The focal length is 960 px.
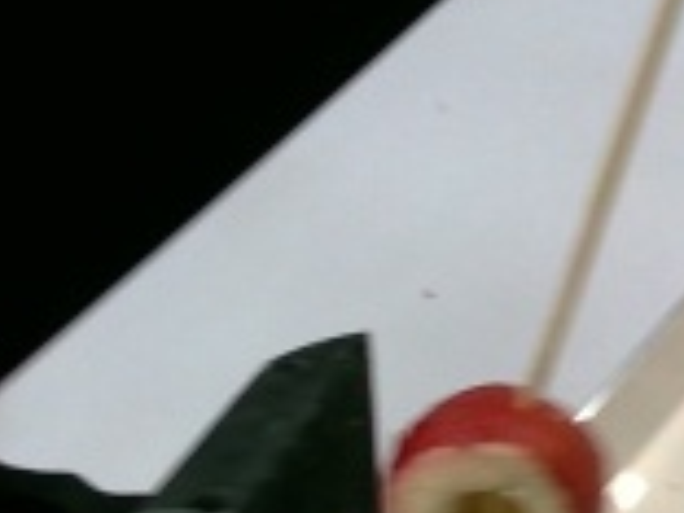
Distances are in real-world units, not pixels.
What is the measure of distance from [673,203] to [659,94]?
0.071m

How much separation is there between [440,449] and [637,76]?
0.275m

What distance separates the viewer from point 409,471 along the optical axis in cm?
12.3

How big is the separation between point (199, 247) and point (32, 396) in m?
0.103

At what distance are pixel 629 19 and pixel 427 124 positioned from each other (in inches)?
4.12

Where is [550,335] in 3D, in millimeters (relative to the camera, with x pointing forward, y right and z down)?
(278, 62, 23)

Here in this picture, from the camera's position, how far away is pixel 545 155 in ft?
1.210

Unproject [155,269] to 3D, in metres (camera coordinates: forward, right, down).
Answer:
(0.520, -0.090, 0.008)

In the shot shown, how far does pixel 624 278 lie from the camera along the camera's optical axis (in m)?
0.286

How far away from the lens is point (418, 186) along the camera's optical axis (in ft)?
1.359

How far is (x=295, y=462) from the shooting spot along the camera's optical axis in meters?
0.082

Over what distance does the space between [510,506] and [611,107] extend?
0.903 ft

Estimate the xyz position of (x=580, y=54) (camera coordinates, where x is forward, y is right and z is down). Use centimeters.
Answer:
(41.4, 10.5, -8.9)

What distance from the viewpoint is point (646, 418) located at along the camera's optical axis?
0.756 ft

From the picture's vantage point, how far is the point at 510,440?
4.66 inches

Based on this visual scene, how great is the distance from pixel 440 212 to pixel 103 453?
0.165 meters

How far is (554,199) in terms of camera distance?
34.2 centimetres

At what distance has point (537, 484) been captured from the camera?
0.117 metres
